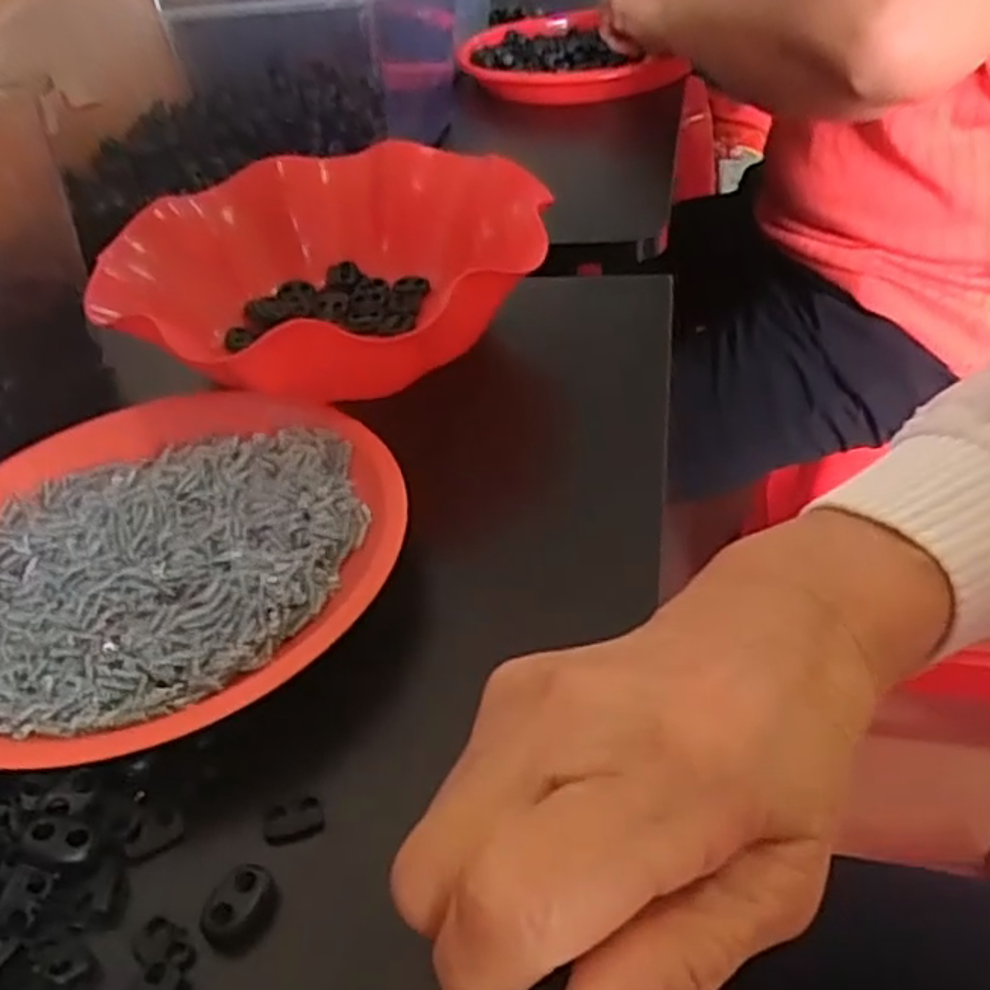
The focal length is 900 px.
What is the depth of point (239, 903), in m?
0.24
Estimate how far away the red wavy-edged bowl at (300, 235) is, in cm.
46.7
